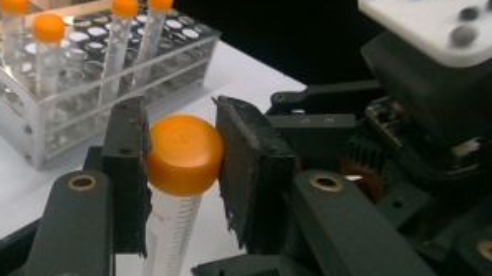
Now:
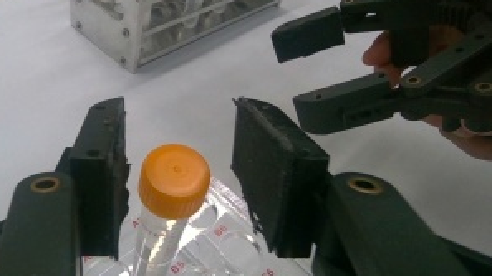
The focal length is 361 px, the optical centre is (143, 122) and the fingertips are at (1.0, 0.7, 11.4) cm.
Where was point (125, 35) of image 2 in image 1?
[27, 132]
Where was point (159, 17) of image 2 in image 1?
[68, 111]
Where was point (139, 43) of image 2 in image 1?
[43, 141]
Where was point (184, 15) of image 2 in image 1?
[98, 106]
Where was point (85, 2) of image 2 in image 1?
out of view
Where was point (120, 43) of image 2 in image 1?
[24, 139]
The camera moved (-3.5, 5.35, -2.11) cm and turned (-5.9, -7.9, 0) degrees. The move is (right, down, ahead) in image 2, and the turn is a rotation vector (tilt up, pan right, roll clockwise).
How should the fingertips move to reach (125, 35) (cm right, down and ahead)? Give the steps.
Same point in image 1: (27, 132)
Lens distortion: small
Without the rotation = (27, 132) rotated by (5.9, 7.9, 0) degrees = (80, 95)
Shift in y = 95 - 35 = 60 px
Pixels from centre = 95 - 122 = -27 px
Depth = (focal length * move down - pixels from centre * move ahead) / shift = (361 * 5.35 - (-27) * (-2.11)) / 60 = (1931.35 - 56.97) / 60 = 1874.38 / 60 = 31.2 cm
Right of the camera = (x - centre x) * depth / focal length = (125 - 143) * 31.2 / 361 = -1.6 cm
Down from the camera = (y - centre y) * depth / focal length = (35 - 122) * 31.2 / 361 = -7.5 cm
Offset = (right, down, depth) - fingertips = (-1.6, -7.5, 31.2) - (1.0, 0.7, 11.4) = (-2.6, -8.2, 19.8) cm
Between the fingers? no
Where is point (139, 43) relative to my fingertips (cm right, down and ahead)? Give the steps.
Same point in image 1: (43, 141)
Lens distortion: small
Without the rotation = (43, 141) rotated by (5.9, 7.9, 0) degrees = (95, 104)
Shift in y = 104 - 43 = 61 px
Pixels from centre = 104 - 122 = -18 px
Depth = (focal length * move down - pixels from centre * move ahead) / shift = (361 * 5.35 - (-18) * (-2.11)) / 61 = (1931.35 - 37.98) / 61 = 1893.37 / 61 = 31.0 cm
Right of the camera = (x - centre x) * depth / focal length = (139 - 143) * 31.0 / 361 = -0.3 cm
Down from the camera = (y - centre y) * depth / focal length = (43 - 122) * 31.0 / 361 = -6.8 cm
Offset = (right, down, depth) - fingertips = (-0.3, -6.8, 31.0) - (1.0, 0.7, 11.4) = (-1.3, -7.5, 19.6) cm
Between the fingers? no
